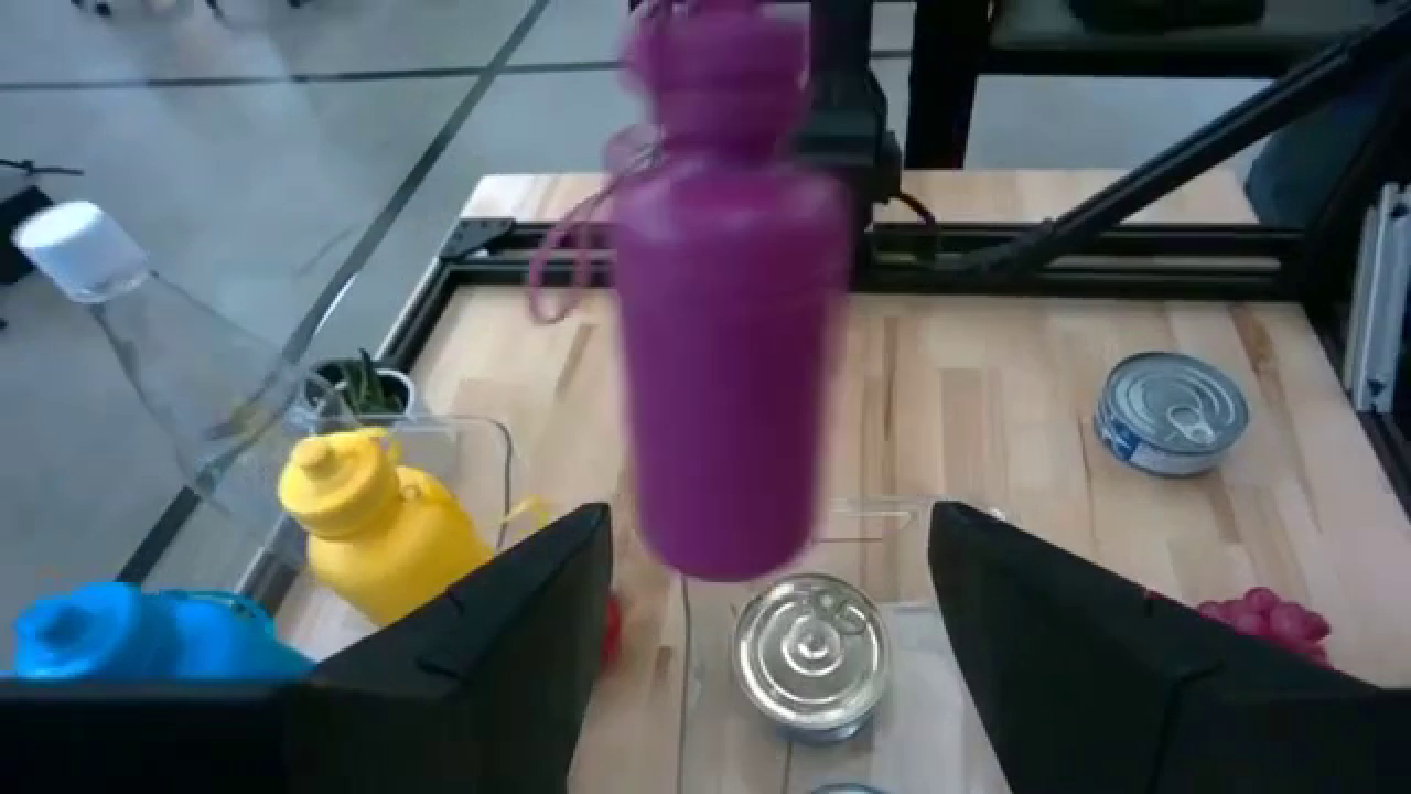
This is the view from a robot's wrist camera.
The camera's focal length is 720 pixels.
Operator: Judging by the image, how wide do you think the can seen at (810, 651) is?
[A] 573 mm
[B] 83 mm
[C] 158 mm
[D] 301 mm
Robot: [B] 83 mm
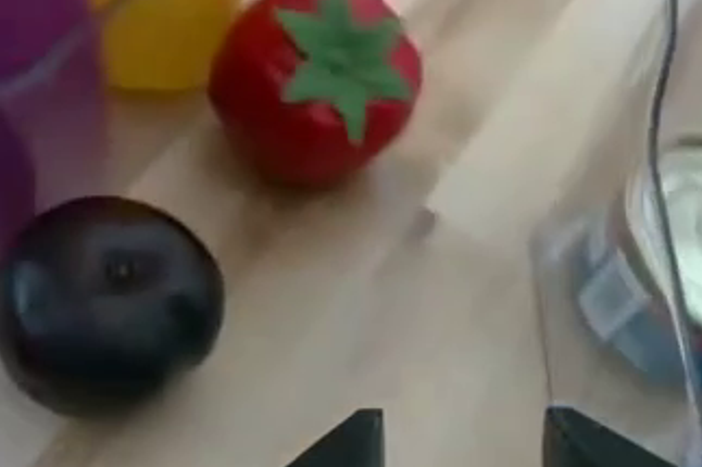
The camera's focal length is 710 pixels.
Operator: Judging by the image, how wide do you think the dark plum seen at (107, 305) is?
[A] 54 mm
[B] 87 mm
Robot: [A] 54 mm
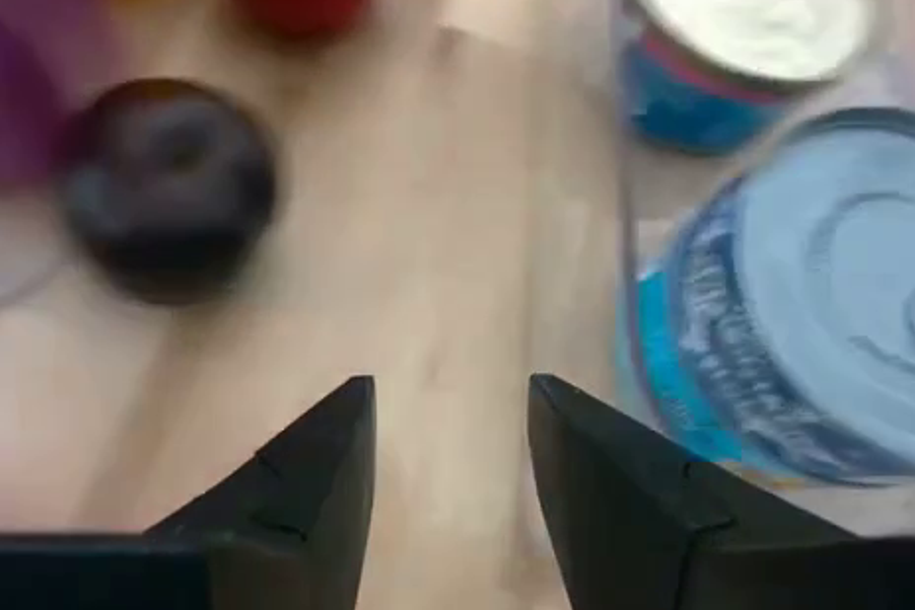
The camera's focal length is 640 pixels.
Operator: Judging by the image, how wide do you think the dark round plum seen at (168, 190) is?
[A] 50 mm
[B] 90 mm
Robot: [A] 50 mm
